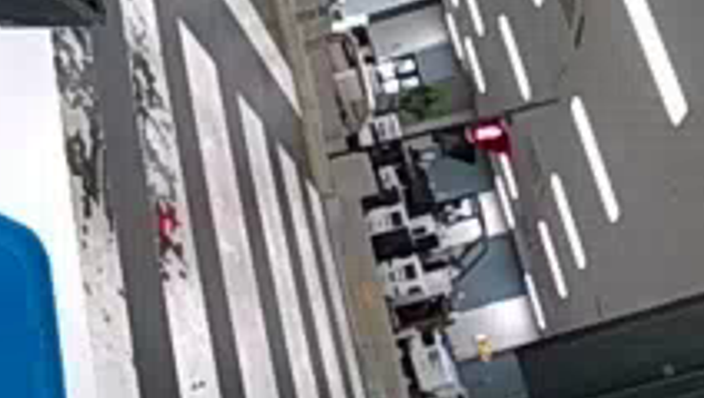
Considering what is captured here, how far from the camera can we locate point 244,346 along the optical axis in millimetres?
3505

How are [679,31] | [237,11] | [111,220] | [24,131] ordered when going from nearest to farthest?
[24,131], [111,220], [679,31], [237,11]

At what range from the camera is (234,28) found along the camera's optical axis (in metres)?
5.296

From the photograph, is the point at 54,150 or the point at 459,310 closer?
the point at 54,150

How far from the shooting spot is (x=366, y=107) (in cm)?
837.6

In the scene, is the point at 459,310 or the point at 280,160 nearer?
the point at 280,160

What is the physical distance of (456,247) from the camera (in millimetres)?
9138

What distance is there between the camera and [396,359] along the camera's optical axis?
775.3 cm

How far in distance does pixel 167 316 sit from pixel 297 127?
4252mm

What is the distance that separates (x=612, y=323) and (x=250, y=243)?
272.8 cm

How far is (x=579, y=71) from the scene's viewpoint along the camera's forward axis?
20.999 feet

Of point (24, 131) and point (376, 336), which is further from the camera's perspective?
point (376, 336)

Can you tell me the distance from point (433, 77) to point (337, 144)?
5.037ft

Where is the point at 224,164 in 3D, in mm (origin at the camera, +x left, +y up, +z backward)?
(714, 192, -4075)

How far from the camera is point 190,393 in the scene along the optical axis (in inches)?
108.20

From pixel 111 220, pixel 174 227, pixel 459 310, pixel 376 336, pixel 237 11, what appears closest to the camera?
pixel 111 220

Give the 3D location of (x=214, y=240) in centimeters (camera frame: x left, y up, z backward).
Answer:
(67.1, -20.6, -353.7)

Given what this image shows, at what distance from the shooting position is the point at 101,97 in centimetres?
269.5

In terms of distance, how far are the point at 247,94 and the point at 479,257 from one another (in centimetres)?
478.9

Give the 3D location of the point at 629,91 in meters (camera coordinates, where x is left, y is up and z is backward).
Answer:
(-2.042, 0.793, -5.282)

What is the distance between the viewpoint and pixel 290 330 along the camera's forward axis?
14.780 feet

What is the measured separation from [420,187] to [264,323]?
4965 mm

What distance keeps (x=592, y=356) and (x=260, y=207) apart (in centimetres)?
318.9
